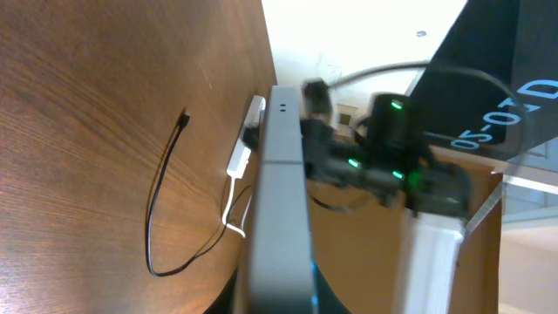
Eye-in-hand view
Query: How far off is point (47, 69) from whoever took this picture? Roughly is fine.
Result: About 21 cm.
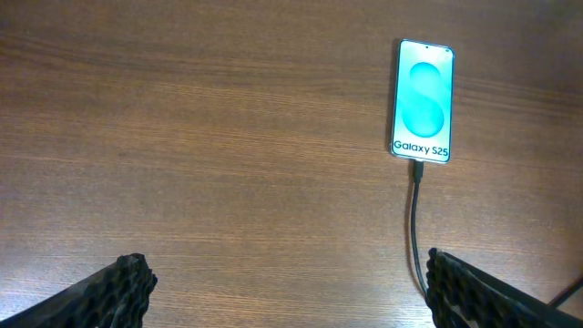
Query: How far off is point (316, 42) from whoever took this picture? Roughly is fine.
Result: About 35 cm.
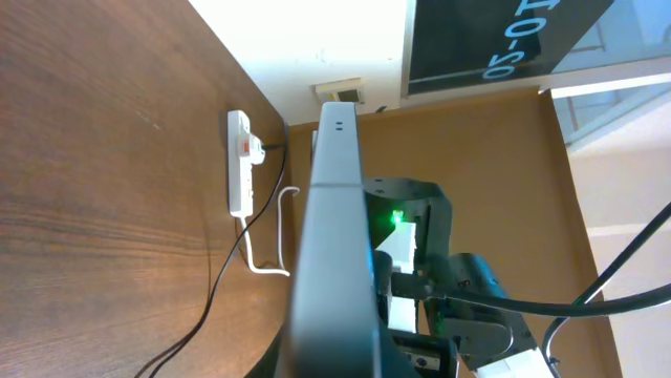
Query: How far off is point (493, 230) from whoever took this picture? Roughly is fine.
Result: About 92 cm.
